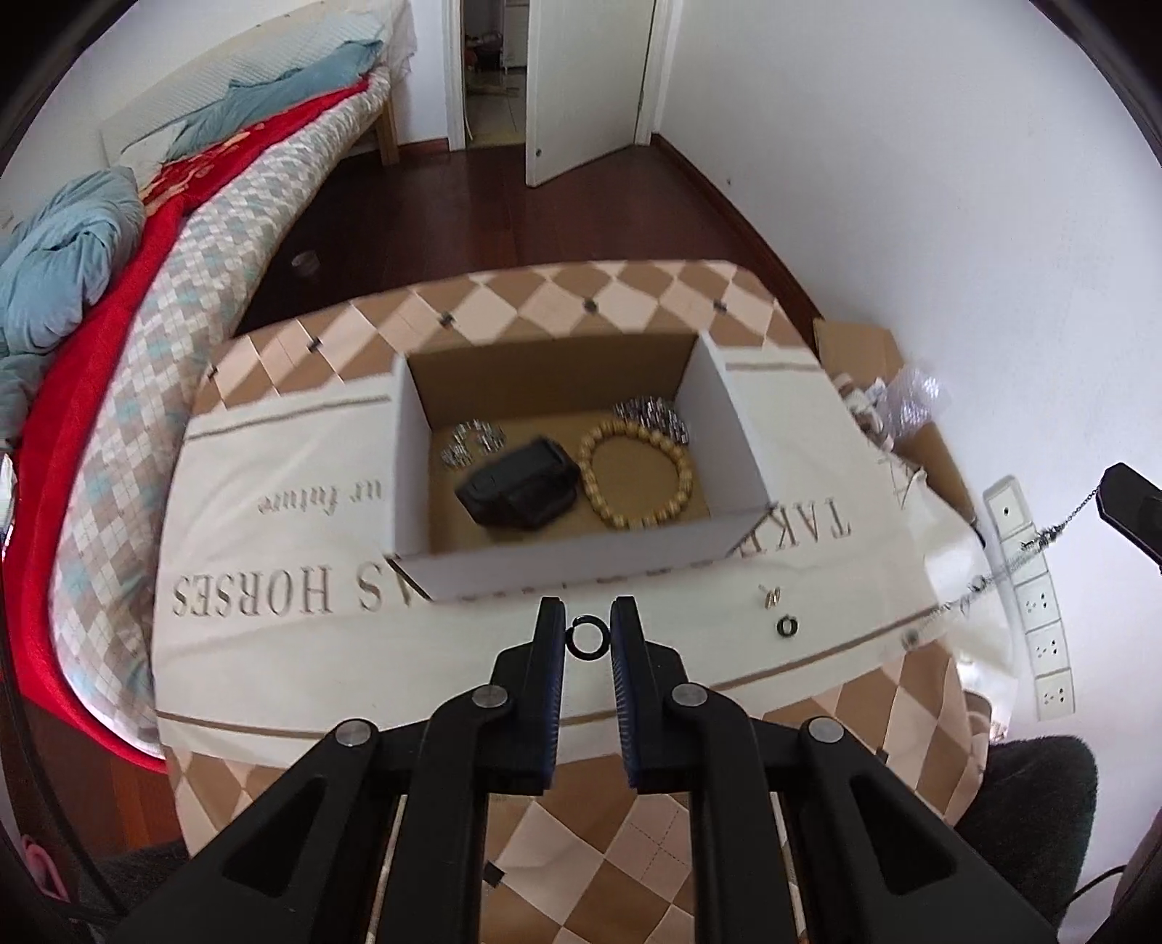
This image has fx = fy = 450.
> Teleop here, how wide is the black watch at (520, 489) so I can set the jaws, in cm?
about 6.0 centimetres
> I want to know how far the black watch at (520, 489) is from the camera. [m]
about 0.217 metres
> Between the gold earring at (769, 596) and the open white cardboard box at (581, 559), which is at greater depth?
the gold earring
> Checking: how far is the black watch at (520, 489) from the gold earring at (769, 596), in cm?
about 16.0 centimetres
